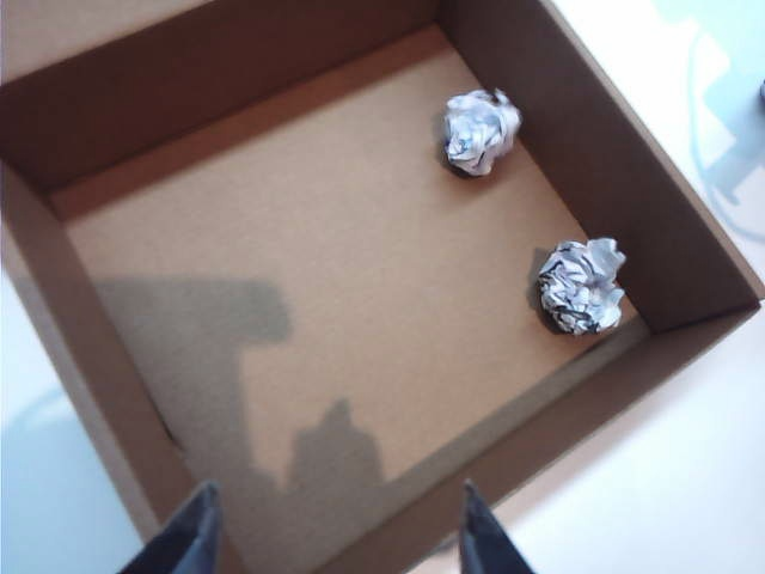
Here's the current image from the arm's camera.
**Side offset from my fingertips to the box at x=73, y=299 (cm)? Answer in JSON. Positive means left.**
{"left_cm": 10.0}

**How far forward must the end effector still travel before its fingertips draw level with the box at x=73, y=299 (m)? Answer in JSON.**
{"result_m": 0.094}

